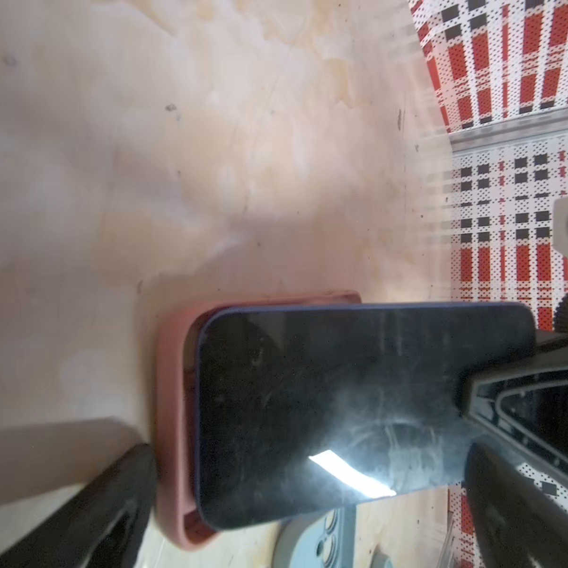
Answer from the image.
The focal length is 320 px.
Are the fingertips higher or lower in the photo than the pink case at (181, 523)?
In the photo, the fingertips appear higher than the pink case at (181, 523).
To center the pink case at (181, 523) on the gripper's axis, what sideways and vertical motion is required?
Getting the TCP in line with the pink case at (181, 523) takes 0.039 m to the left and 0.019 m down.
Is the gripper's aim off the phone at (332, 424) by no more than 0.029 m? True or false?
true
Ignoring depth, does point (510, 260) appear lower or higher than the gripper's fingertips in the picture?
Point (510, 260) is higher in the picture.
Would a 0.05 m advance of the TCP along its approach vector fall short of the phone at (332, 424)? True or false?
false
